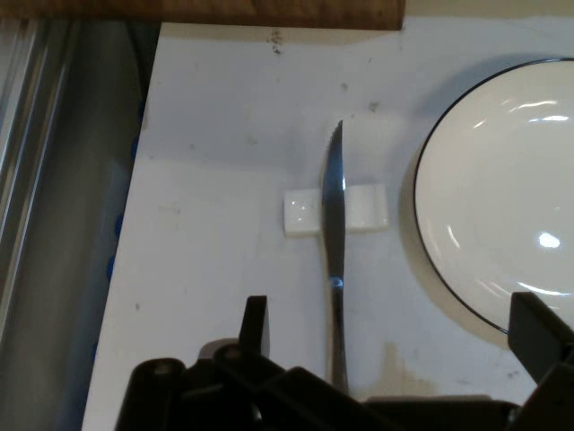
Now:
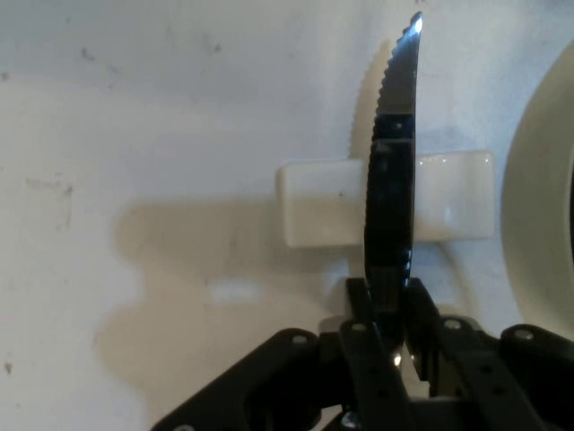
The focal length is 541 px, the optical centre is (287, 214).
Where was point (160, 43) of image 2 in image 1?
[228, 140]
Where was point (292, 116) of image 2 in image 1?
[291, 172]
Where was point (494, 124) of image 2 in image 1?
[392, 173]
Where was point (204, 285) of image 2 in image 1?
[244, 258]
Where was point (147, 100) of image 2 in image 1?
[220, 166]
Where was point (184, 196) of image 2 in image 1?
[235, 213]
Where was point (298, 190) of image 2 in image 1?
[290, 204]
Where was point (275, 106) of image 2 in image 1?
[283, 167]
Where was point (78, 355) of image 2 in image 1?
[176, 297]
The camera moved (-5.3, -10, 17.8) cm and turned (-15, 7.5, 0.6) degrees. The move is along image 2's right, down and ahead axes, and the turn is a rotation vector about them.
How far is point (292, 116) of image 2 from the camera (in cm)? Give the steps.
In image 1: (291, 172)
Lens distortion: small
Without the rotation = (291, 172) rotated by (15, -7.5, -0.6) degrees = (216, 22)
Parallax in y = 22 - 116 = -94 px
Pixels from centre = 22 - 214 = -192 px
Depth = (focal length * move down - pixels from centre * move ahead) / parallax = (541 * (-10) - (-192) * 17.8) / (-94) = (-5410 - (-3417.6)) / (-94) = -1992.4 / (-94) = 21.2 cm
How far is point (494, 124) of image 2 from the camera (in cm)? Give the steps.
In image 1: (392, 173)
Lens distortion: small
Without the rotation = (392, 173) rotated by (15, -7.5, -0.6) degrees = (322, 25)
Parallax in x = 322 - 494 = -172 px
Pixels from centre = 322 - 287 = 35 px
Depth = (focal length * move right - pixels from centre * move ahead) / parallax = (541 * (-5.3) - 35 * 17.8) / (-172) = (-2867.3 - 623) / (-172) = -3490.3 / (-172) = 20.3 cm
